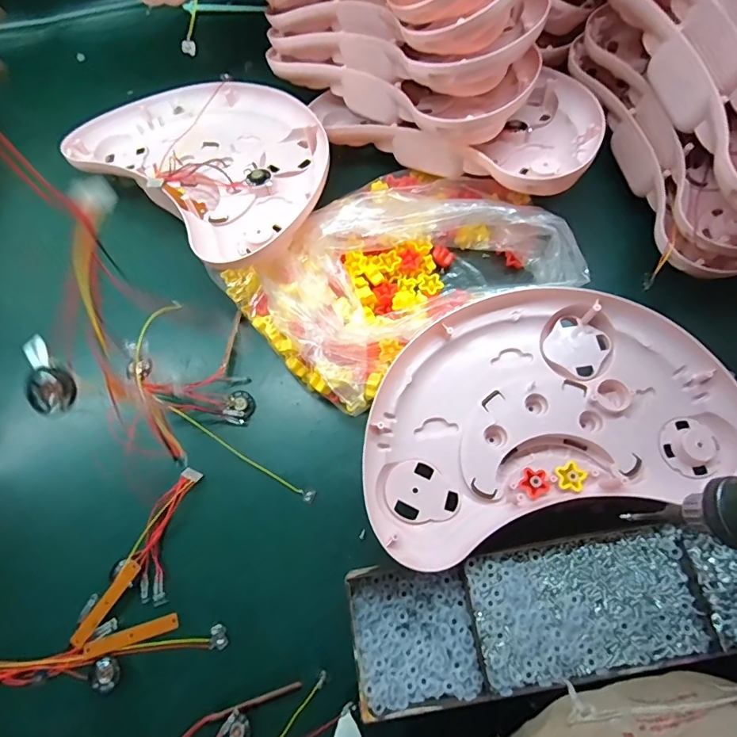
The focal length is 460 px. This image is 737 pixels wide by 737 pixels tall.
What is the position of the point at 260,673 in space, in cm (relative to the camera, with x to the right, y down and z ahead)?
(-9.4, 26.5, 39.5)

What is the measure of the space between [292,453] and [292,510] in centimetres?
5.5

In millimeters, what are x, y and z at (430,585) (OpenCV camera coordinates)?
(53, 186, 392)

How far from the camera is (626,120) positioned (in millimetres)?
514

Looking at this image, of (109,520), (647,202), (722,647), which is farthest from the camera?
(647,202)

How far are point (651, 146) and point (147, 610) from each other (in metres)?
0.69

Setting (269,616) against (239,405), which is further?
(239,405)

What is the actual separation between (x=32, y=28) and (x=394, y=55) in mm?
632

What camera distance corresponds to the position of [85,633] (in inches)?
15.89

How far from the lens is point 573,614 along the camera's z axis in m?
0.37

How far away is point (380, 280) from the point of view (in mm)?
495

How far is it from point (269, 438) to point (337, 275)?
18.2 centimetres

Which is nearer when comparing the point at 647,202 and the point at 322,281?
the point at 322,281

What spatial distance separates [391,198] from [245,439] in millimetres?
290

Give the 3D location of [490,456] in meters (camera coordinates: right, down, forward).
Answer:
(0.110, 0.080, 0.414)

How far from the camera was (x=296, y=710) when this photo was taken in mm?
388

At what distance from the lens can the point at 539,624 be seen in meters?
0.37

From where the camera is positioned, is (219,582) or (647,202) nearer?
(219,582)

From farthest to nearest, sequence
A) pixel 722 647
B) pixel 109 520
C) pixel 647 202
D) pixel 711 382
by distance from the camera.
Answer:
pixel 647 202 → pixel 109 520 → pixel 711 382 → pixel 722 647

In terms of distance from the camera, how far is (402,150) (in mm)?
527

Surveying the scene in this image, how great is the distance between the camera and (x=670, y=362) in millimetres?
430

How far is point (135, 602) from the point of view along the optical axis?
41.4 centimetres

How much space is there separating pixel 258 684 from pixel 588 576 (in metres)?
0.29
